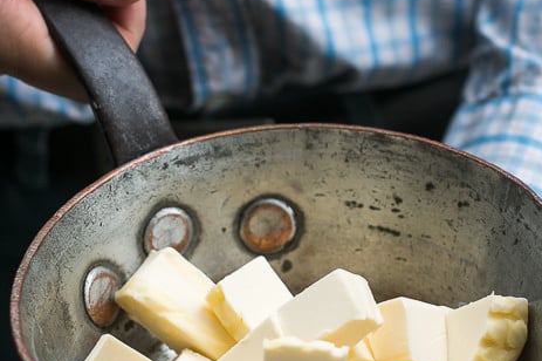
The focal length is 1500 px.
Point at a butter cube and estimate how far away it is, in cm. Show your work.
Pixel: (173, 304)
Edges: (139, 267), (221, 353)
Apparent span = √((221 − 139)² + (353 − 267)²) = 119 px
True span ≈ 3.9 cm
Distance = focal length × true span / apparent span = 1500 × 3.9 / 119 = 49.2 cm
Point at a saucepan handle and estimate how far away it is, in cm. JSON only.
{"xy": [104, 73], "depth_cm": 49.0}
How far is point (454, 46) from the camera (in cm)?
65.8
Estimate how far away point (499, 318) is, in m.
0.465
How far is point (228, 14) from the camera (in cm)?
62.6
